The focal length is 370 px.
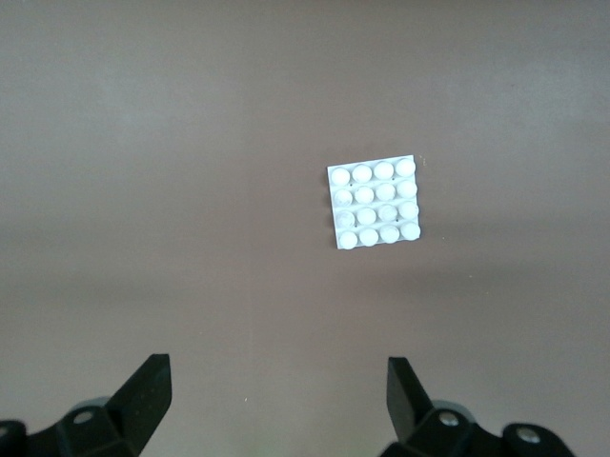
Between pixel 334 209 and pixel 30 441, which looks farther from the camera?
pixel 334 209

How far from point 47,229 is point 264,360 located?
396 millimetres

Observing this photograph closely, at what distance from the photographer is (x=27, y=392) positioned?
0.617 meters

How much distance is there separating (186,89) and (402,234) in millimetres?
381

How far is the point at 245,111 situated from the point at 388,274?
1.073ft

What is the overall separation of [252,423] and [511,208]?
21.74 inches

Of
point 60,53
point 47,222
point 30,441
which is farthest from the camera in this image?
point 47,222

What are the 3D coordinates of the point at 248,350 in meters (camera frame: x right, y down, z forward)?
(-0.097, 0.199, 0.605)

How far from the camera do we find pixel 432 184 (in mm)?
552

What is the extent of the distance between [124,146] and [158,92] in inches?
3.66

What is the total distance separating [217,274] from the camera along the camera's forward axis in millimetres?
578

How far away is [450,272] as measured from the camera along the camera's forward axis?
58.0cm

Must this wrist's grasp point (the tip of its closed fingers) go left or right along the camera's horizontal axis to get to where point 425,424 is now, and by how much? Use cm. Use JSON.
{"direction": "right", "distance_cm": 4.5}

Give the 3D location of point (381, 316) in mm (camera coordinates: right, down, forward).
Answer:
(120, 140, 594)

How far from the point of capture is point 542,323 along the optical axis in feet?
1.960

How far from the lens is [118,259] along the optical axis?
1.873ft

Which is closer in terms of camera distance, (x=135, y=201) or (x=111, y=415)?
(x=111, y=415)

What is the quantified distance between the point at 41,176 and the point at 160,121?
20.1 centimetres

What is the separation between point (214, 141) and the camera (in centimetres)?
53.6

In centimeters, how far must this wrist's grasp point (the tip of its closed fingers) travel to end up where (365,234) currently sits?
40.7

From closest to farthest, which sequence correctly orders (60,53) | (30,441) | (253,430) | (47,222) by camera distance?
(30,441) → (60,53) → (47,222) → (253,430)

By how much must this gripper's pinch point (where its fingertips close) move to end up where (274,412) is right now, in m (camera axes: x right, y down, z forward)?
(-0.047, 0.254, 0.465)

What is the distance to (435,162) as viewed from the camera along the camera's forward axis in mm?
545

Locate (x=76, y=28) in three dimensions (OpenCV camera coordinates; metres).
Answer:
(-0.317, -0.278, 0.502)

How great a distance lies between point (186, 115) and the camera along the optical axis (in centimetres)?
52.8

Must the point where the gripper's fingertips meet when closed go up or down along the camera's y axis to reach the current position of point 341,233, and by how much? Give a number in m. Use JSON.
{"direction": "up", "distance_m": 0.054}

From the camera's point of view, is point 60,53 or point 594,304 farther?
point 594,304
